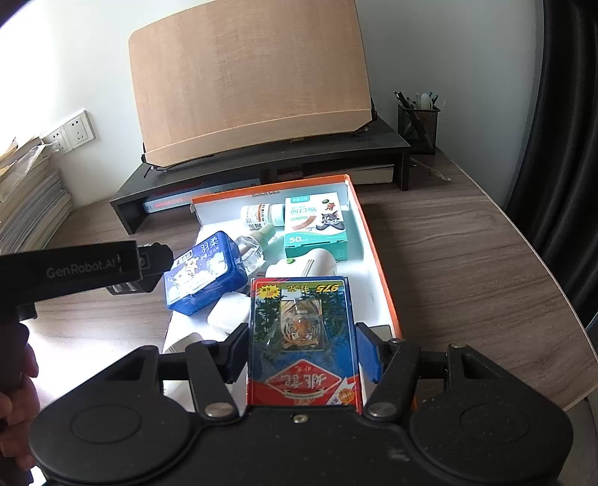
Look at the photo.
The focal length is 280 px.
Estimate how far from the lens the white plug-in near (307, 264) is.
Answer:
Roughly 0.25m
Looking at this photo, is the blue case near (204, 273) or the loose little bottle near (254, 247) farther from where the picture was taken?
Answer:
The loose little bottle
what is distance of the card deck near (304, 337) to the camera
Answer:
Roughly 0.13m
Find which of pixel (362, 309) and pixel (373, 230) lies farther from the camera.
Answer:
Pixel (373, 230)
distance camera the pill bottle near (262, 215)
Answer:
Roughly 0.35m
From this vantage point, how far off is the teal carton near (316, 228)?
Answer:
Roughly 0.31m
